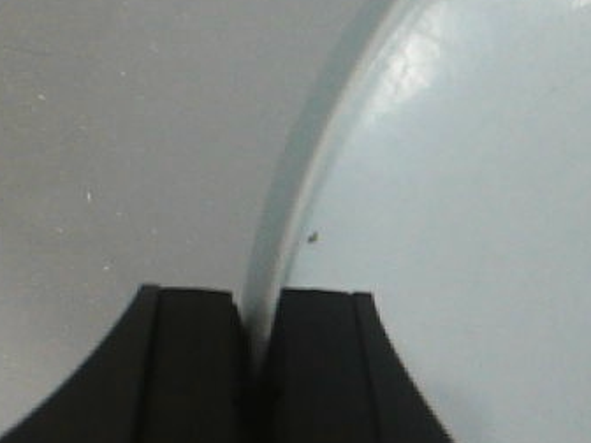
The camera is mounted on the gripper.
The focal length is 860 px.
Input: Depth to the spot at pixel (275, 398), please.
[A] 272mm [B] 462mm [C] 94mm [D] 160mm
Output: C
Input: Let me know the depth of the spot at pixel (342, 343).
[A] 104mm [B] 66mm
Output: A
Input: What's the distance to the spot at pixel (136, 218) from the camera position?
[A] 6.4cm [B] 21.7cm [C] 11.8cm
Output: B
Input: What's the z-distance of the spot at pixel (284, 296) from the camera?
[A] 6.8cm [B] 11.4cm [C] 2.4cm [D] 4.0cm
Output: B
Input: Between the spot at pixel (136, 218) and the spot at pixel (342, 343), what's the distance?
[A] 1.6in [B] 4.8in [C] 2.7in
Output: B
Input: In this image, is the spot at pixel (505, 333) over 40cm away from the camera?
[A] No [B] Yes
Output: A
